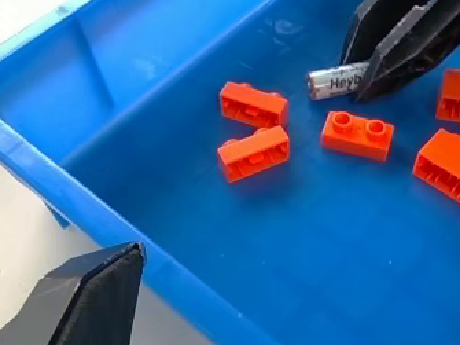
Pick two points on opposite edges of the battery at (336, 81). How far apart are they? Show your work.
Physical span ≈ 2.6 cm
Opposite edges: (308, 87), (363, 76)
Span in pixels = √((363 - 308)² + (87 - 76)²) = 56 px
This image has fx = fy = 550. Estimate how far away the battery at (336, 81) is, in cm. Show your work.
Distance = focal length · physical span / span in pixels = 550 · 2.6 / 56 = 25.5 cm
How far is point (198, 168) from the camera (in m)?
0.235
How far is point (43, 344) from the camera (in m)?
0.066
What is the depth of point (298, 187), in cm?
23.0
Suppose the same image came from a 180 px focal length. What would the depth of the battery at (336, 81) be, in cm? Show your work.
Distance = focal length · physical span / span in pixels = 180 · 2.6 / 56 = 8.4 cm
